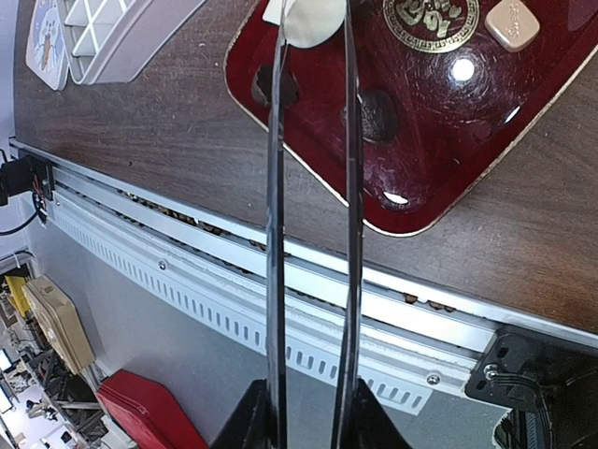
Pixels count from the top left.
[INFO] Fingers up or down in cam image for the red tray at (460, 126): up
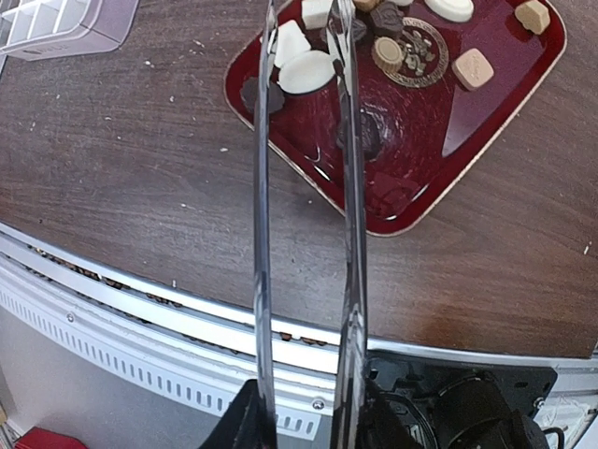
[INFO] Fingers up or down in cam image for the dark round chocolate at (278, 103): up
